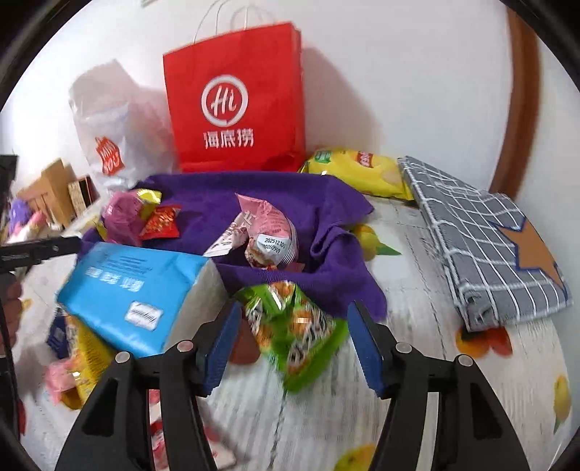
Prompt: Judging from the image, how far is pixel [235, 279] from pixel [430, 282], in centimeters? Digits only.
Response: 18.9

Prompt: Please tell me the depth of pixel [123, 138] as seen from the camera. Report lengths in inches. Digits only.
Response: 11.3

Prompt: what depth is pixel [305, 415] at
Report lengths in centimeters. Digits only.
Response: 11.7

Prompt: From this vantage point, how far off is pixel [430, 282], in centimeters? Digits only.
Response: 19.8

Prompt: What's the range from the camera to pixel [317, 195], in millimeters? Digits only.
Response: 307

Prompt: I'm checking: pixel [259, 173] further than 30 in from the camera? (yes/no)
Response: no

